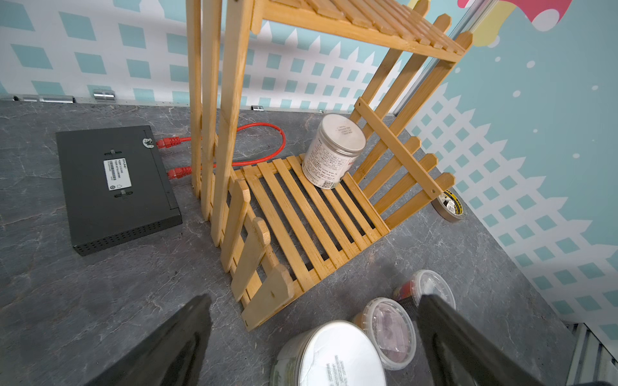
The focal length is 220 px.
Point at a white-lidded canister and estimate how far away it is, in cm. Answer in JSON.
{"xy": [338, 145], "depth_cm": 33.5}
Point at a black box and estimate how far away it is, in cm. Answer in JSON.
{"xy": [119, 195], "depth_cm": 26.0}
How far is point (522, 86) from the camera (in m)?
0.557
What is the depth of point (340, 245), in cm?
35.5
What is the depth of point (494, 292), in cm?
46.3
